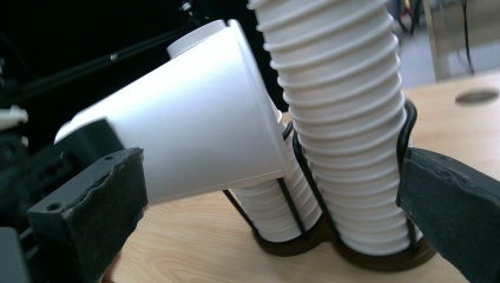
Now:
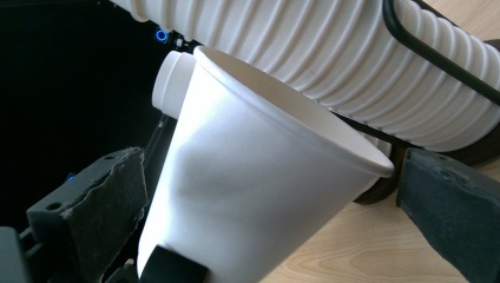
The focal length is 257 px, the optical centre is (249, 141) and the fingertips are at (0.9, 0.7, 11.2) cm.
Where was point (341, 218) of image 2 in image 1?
[237, 252]
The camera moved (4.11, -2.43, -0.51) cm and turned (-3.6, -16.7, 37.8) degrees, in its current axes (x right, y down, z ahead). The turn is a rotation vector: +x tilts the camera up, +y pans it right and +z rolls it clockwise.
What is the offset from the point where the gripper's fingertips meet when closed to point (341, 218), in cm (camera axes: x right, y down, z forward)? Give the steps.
In image 1: (237, 252)
Lens distortion: small
Corrected for the turn = (237, 252) rotated by (3.6, 16.7, -37.8) degrees = (377, 200)
Disparity in x = 377 - 341 = 36 px
Pixels from centre = 377 - 249 = 128 px
Depth = (focal length * move right - pixels from centre * move ahead) / disparity = (257 * 4.11 - 128 * (-0.51)) / 36 = (1056.27 - (-65.28)) / 36 = 1121.55 / 36 = 31.2 cm
Right of the camera = (x - centre x) * depth / focal length = (341 - 249) * 31.2 / 257 = 11.2 cm
Down from the camera = (y - centre y) * depth / focal length = (218 - 141) * 31.2 / 257 = 9.3 cm
From the fingertips = (right, down, depth) - fingertips = (11.2, 9.3, 31.2) - (0.9, 0.7, 11.2) = (10.3, 8.6, 20.0) cm
Between the fingers? no
